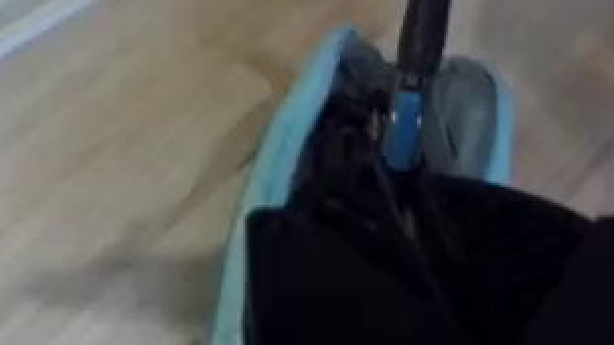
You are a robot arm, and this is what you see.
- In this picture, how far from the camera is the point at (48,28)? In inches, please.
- 15.0 inches
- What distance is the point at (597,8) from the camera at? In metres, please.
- 0.439 metres
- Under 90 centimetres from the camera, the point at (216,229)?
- Yes
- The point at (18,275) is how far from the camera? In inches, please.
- 13.5 inches
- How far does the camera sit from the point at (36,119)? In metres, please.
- 0.366 metres
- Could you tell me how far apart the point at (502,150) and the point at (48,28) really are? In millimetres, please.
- 246 millimetres
